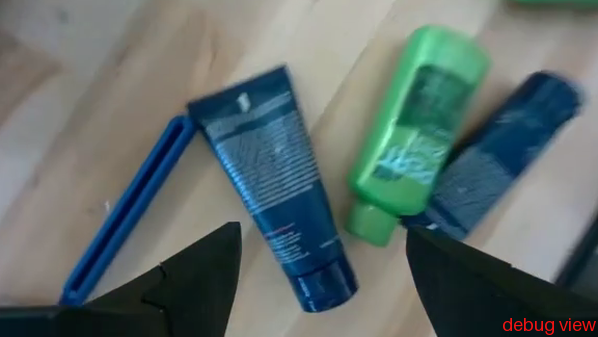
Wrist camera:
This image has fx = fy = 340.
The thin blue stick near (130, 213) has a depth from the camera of 134 mm.
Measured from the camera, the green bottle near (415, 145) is 145 mm away.
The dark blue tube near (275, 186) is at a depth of 136 mm.
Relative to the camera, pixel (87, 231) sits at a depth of 137 mm.
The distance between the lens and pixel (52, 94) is 128 mm.
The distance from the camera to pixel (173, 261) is 76 mm.
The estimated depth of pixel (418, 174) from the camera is 147 mm.
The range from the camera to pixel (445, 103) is 147 mm.
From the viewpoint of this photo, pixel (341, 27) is 157 mm away.
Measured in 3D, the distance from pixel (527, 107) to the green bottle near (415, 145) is 67 mm.
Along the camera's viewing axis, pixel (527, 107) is 165 mm out.
